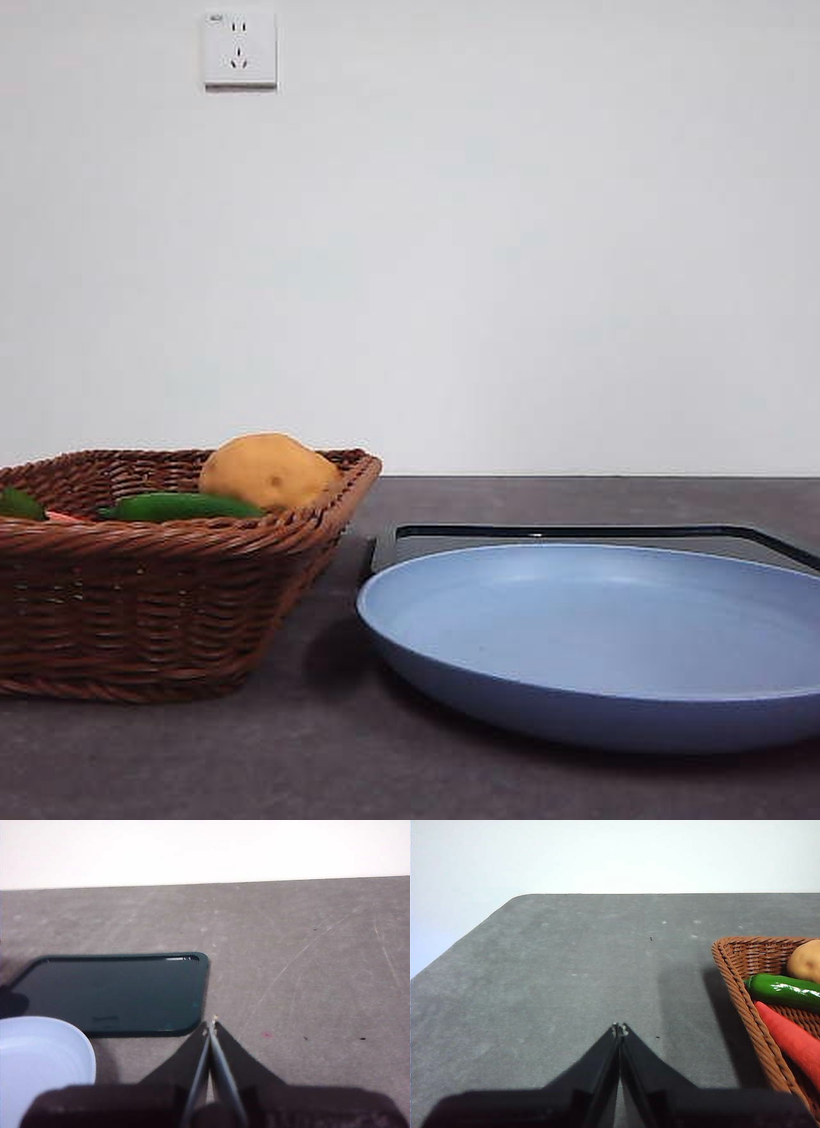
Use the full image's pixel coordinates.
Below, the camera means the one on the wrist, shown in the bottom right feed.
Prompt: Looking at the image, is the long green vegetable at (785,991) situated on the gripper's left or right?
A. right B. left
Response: A. right

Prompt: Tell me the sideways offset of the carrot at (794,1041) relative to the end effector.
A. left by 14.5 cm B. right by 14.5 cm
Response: B. right by 14.5 cm

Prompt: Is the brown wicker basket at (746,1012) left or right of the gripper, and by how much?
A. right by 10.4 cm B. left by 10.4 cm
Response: A. right by 10.4 cm

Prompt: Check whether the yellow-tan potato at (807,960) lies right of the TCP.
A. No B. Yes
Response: B. Yes

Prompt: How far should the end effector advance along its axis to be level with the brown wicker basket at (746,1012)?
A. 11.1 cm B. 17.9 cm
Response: A. 11.1 cm

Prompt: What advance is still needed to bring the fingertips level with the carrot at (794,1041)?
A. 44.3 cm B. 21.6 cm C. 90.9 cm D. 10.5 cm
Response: D. 10.5 cm

